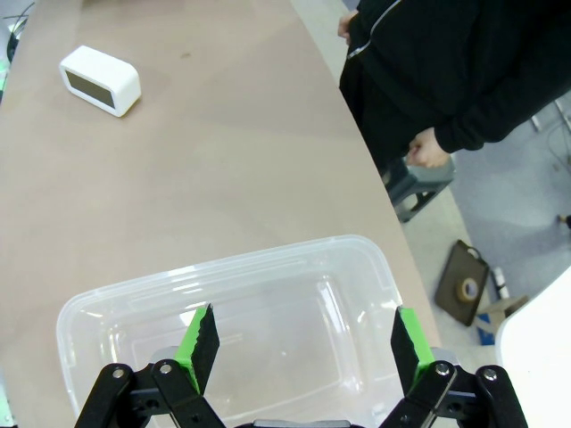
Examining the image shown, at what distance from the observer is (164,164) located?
0.41 m

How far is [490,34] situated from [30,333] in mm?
789

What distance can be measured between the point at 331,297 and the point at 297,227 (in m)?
0.10

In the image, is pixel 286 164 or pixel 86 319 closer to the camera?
pixel 86 319

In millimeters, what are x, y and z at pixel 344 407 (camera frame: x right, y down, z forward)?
(73, 233, 352)

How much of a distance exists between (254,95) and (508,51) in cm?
43.3

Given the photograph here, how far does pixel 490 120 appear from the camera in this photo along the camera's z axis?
18.98 inches

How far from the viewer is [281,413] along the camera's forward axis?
13.19 inches

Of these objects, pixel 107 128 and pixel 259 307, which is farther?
pixel 107 128

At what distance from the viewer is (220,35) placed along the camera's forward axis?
1.676 feet

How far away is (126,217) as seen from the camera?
37.4 cm

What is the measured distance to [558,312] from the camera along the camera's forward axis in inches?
19.40

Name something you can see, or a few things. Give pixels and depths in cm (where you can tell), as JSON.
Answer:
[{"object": "bare clock", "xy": [101, 82], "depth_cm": 35.5}, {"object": "clear tub", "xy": [80, 321]}]

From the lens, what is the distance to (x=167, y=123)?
42.9 cm

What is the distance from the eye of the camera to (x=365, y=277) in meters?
0.34

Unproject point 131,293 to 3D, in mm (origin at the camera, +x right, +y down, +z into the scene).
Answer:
(-139, 66, 262)

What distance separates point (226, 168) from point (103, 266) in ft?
0.67

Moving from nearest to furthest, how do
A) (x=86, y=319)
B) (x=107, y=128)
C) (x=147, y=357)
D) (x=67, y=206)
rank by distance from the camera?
(x=86, y=319), (x=147, y=357), (x=67, y=206), (x=107, y=128)
